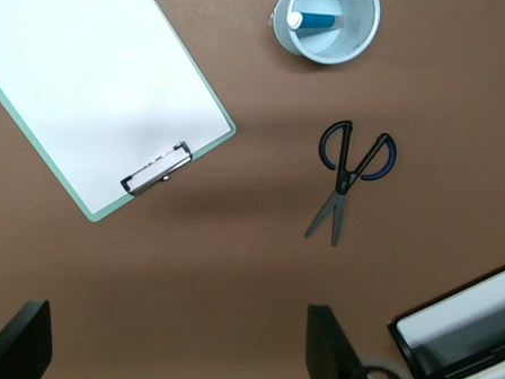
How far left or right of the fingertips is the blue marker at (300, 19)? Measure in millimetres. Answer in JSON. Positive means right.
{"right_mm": 94}
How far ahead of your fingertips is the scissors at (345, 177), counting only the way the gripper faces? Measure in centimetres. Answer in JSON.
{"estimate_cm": 38.4}
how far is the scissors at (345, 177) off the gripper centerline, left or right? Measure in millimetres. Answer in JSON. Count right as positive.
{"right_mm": 183}
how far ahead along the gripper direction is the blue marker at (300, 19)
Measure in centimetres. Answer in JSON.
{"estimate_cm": 24.7}
